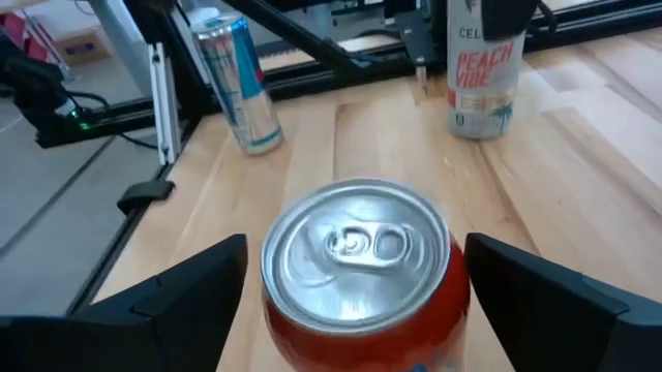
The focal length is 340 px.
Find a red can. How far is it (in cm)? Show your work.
Position in the image: (366, 278)
Endpoints: (262, 275), (467, 275)
Span in pixels = 467 − 262 = 205 px
Real span ≈ 5.8 cm
Depth = focal length × real span ÷ span in pixels = 340 × 5.8 ÷ 205 = 9.6 cm
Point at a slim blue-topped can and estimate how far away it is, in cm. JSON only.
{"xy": [221, 36], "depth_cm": 29.5}
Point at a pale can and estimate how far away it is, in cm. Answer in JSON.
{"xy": [483, 61], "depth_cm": 25.7}
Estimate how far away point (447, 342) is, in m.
0.090
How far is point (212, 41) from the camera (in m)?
0.296
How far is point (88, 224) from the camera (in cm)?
175.8
